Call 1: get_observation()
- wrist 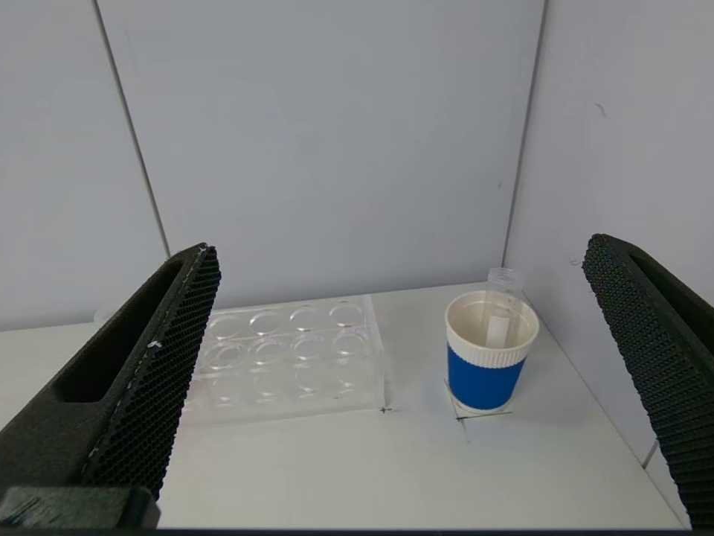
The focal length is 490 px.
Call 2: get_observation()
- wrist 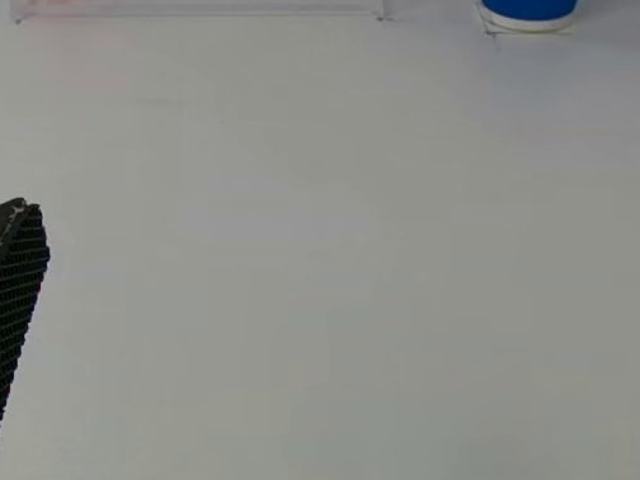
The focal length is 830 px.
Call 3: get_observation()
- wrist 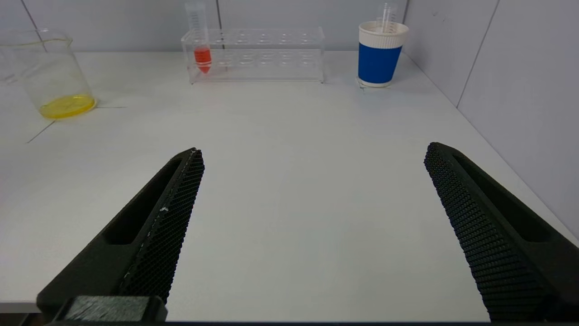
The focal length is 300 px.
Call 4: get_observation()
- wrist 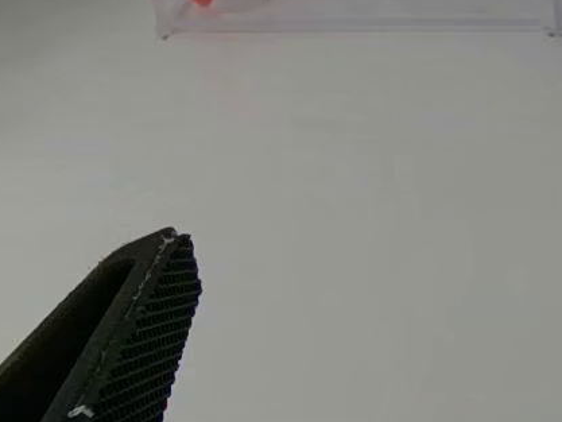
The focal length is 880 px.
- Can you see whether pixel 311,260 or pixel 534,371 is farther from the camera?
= pixel 311,260
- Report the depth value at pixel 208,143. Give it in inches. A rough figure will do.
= 17
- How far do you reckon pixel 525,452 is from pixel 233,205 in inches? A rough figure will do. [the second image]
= 7
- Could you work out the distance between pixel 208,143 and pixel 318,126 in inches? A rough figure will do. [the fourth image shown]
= 2
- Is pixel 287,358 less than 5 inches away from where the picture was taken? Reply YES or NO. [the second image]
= NO.
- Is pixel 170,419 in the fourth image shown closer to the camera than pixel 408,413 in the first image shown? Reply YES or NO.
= YES.
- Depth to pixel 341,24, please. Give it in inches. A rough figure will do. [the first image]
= 17
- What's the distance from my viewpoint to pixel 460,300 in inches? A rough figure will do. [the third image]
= 9
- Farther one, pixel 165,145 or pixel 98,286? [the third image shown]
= pixel 165,145
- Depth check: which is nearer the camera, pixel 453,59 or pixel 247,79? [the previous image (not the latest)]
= pixel 453,59
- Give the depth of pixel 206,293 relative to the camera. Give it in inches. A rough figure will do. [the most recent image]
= 14
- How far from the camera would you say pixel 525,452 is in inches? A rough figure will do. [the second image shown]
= 10
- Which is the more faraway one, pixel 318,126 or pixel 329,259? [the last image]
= pixel 318,126
